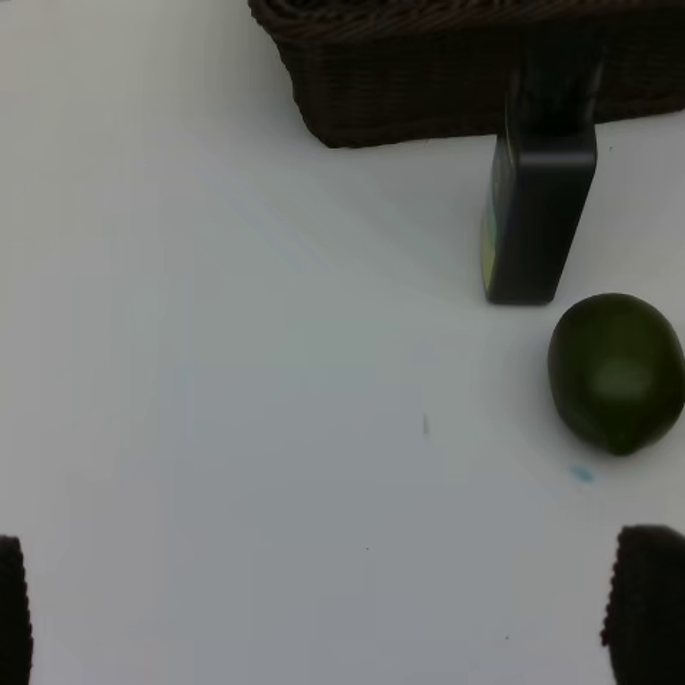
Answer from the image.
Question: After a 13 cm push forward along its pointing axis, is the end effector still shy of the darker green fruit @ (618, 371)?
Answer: yes

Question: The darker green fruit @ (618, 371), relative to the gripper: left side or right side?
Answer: It's right for the darker green fruit @ (618, 371).

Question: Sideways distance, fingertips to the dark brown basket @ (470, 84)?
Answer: I'd say 10 cm to the right.

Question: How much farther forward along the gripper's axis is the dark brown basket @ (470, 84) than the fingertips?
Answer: Roughly 39 cm ahead of the tips.

